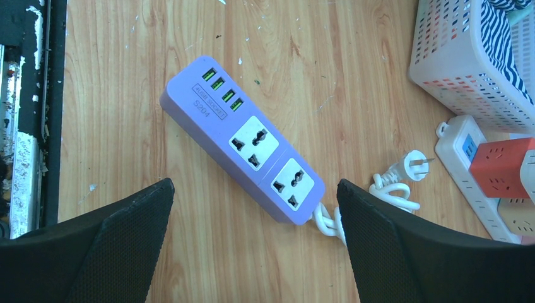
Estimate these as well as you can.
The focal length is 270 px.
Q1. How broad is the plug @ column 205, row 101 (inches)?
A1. 2.1

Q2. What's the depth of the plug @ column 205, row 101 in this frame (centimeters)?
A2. 20.5

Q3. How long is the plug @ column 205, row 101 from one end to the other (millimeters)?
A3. 156

